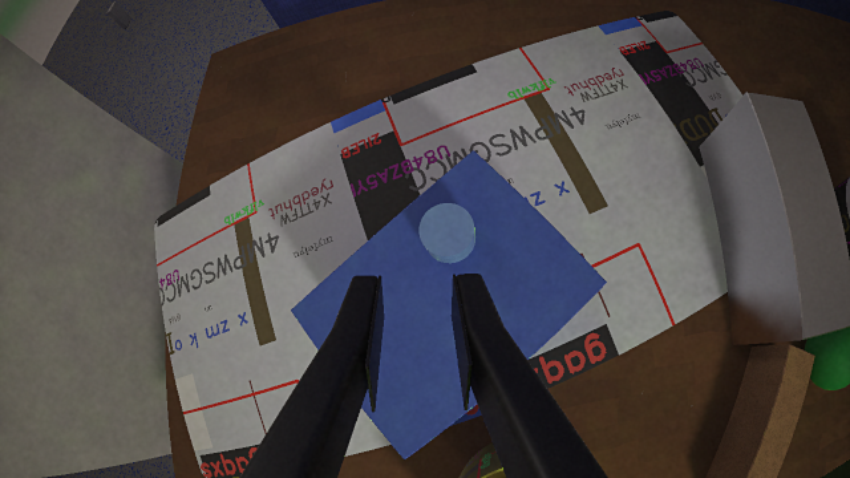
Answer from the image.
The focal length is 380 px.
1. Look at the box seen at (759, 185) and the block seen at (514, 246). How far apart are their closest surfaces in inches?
approx. 4.8 in
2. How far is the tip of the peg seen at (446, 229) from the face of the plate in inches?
approx. 0.6 in
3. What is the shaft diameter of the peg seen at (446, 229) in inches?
approx. 1.0 in
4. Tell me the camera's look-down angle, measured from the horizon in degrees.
approx. 72 deg
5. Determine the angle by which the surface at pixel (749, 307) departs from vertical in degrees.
approx. 0 deg
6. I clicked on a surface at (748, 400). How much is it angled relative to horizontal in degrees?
approx. 90 deg
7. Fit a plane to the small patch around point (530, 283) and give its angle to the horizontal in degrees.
approx. 0 deg
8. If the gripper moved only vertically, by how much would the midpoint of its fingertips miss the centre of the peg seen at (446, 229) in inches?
approx. 1.4 in
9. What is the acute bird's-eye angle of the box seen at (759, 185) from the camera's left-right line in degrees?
approx. 90 deg
